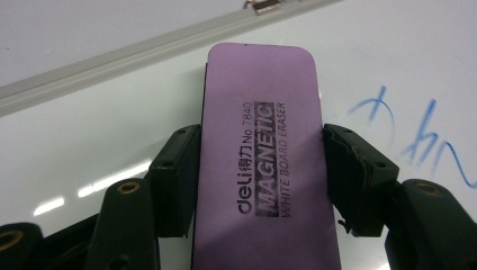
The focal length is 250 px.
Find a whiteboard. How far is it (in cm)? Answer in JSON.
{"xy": [392, 47], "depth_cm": 15.9}
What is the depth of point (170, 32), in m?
0.161
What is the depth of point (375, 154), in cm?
7.2
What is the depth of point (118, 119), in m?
0.127
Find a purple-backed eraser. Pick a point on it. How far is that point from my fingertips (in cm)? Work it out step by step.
Where the fingertips would meet: at (259, 151), depth ≈ 11.4 cm
Purple-backed eraser: at (266, 228), depth ≈ 7.7 cm
Forward = object depth - fingertip depth = 7.7 - 11.4 = -3.7 cm
Right of the fingertips ≈ -0.1 cm
Down from the fingertips ≈ 2.2 cm
Total distance = √(forward² + right² + down²) = √((-3.7)² + (-0.1)² + 2.2²) = 4.3 cm
